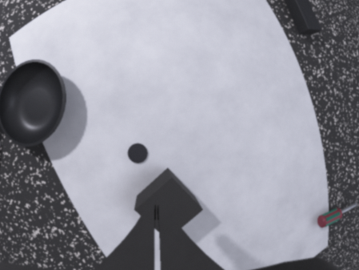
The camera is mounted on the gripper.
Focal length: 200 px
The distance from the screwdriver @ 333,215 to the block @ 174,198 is 27.5 cm.
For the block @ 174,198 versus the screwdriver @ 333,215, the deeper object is the screwdriver.
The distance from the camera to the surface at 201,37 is 21.3 cm.
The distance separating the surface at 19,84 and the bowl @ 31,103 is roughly 3.0 cm.
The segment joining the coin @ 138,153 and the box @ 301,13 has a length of 29.5 cm.
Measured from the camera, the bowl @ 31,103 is 18.4 cm away.
